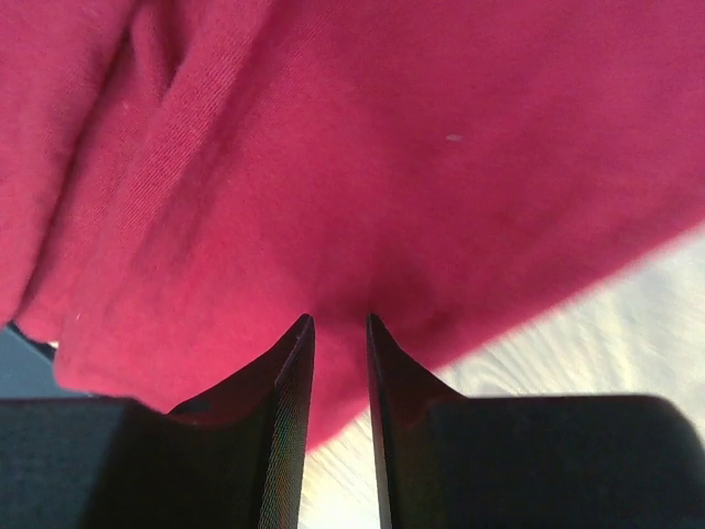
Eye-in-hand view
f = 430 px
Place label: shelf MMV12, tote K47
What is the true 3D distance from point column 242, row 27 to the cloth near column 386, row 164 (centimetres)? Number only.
5.0

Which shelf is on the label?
MMV12

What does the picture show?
Two dark gripper fingers are over a plain pinkish-red cloth lying on a pale surface, with a bit of something blue-grey at the left edge.

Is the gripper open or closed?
Slightly open

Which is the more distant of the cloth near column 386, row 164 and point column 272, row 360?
cloth near column 386, row 164

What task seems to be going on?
Probably picking up or folding cloth

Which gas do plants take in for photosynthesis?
Carbon dioxide

